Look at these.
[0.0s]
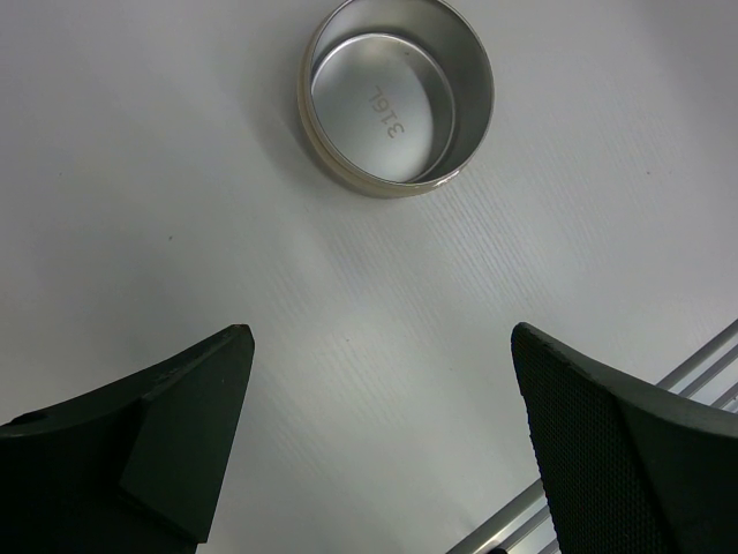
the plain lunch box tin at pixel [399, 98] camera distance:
0.299 m
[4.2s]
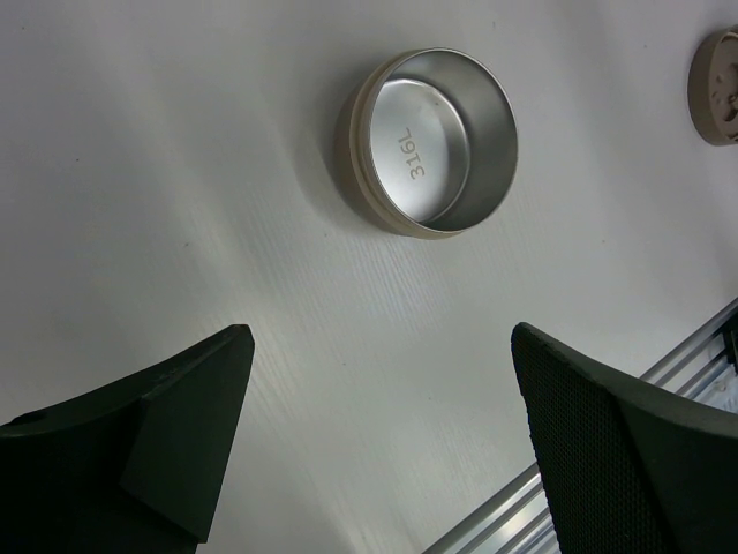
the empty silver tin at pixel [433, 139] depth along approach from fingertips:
0.202 m
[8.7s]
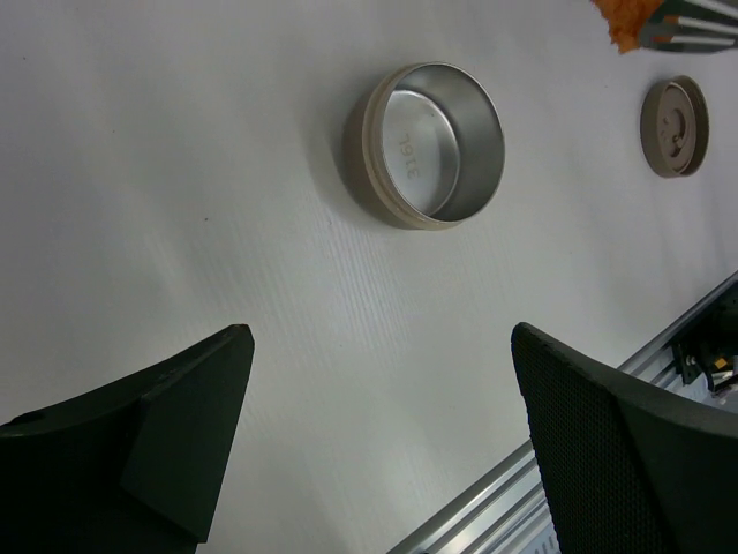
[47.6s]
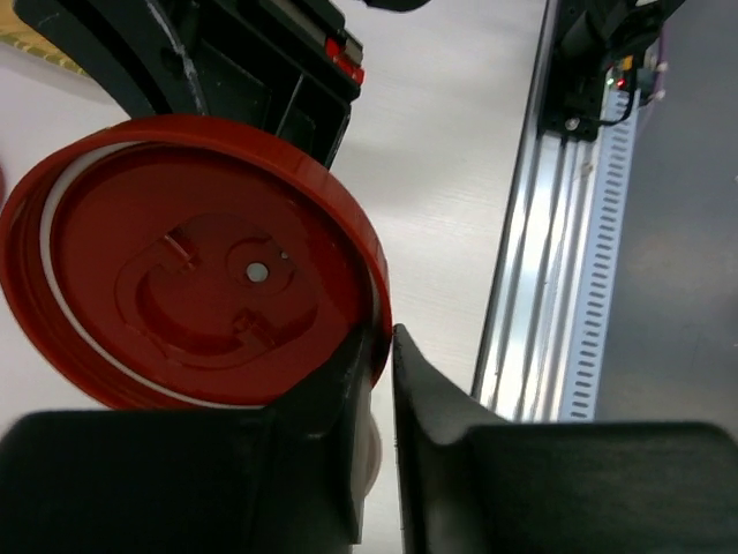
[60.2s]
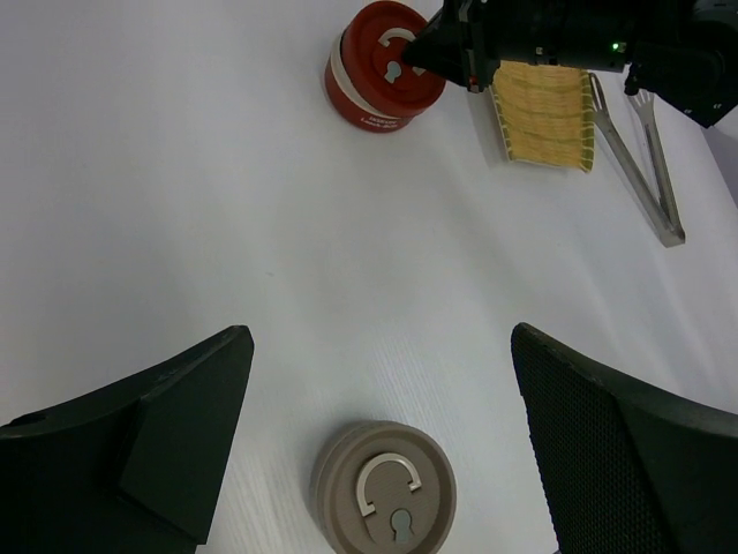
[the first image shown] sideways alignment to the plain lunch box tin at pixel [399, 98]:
0.013 m right
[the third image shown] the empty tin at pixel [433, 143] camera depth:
0.361 m
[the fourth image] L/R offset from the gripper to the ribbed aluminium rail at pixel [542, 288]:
0.180 m right
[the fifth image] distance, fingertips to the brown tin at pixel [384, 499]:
0.261 m
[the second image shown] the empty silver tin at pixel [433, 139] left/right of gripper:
right
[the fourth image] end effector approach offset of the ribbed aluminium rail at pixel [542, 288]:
0.227 m
